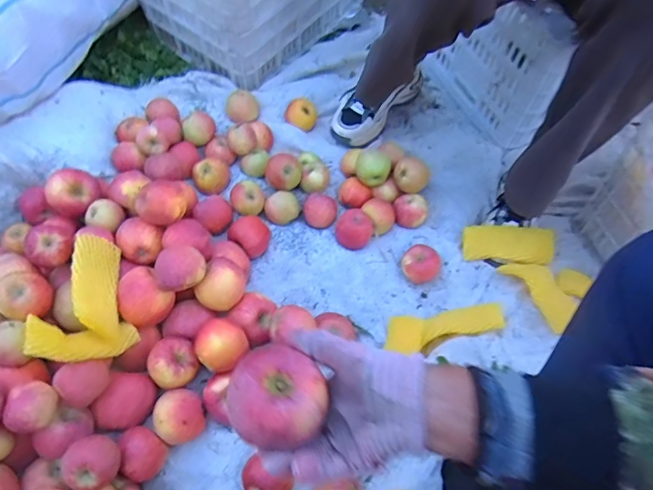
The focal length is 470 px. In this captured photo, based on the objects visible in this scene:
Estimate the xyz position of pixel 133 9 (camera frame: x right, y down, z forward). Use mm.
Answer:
(-447, -547, 1097)

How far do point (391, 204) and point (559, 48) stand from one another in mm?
408

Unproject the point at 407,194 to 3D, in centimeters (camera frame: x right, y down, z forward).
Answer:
(15.4, -9.6, 90.2)

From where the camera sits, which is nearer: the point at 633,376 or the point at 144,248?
the point at 633,376

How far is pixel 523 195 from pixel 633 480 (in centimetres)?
56.2

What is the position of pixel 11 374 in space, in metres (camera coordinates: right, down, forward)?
(-0.398, 0.164, 0.596)

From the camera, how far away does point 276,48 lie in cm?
109.4

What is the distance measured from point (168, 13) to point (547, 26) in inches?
30.73

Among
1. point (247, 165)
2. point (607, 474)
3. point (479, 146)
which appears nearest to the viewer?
point (607, 474)

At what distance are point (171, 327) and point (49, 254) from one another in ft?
0.657

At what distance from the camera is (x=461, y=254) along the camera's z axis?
86.1 cm

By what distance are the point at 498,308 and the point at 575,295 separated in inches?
6.74

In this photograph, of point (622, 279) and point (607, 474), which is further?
point (622, 279)

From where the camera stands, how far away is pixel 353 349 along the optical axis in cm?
36.0

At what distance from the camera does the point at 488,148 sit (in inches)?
41.30

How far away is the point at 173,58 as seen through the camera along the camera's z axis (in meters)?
1.103

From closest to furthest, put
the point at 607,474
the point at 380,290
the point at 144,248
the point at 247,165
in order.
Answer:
the point at 607,474 → the point at 144,248 → the point at 380,290 → the point at 247,165

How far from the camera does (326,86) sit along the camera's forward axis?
1110mm

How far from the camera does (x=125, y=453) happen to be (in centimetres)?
62.7

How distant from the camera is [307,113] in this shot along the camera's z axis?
1.019 meters

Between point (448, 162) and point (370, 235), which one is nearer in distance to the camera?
point (370, 235)

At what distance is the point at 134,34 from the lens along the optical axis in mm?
1108

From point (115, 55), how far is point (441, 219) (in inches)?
31.93
